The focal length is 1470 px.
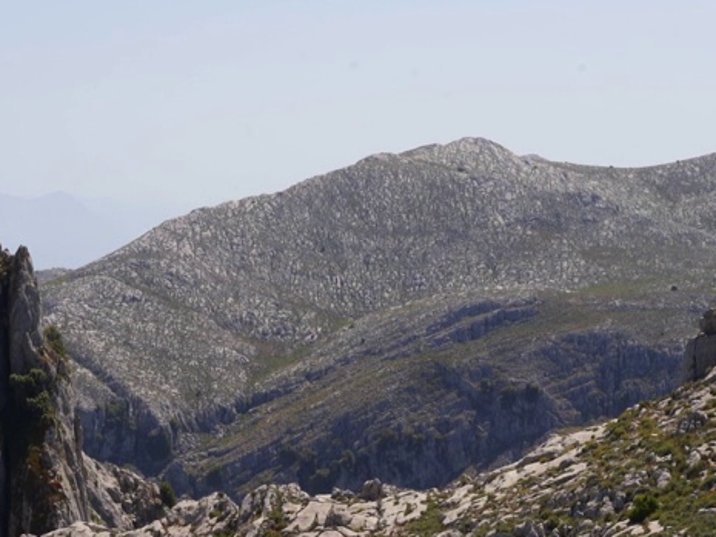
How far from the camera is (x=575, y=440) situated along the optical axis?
75962 millimetres

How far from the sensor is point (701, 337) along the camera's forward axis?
7928 cm

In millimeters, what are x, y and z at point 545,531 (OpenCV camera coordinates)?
(8124, 11385, 62795)

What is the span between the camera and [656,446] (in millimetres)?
67116

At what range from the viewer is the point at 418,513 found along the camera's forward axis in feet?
239

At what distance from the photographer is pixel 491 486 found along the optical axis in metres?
72.3

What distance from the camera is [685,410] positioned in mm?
70517

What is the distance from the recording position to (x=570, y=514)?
63458 millimetres

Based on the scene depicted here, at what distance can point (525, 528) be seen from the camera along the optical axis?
206 feet

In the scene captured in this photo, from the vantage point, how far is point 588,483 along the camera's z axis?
215 ft
